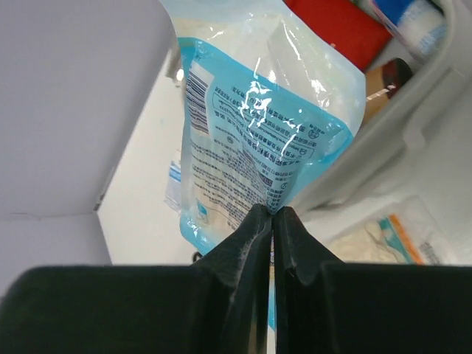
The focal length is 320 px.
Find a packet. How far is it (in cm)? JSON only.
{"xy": [275, 88], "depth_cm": 12.2}
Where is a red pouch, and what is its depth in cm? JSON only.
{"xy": [342, 25], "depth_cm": 29.7}
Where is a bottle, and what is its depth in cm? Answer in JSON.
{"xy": [412, 18], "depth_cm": 23.8}
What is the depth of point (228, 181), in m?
0.151
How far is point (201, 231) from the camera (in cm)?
18.4
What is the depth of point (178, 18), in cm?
12.8
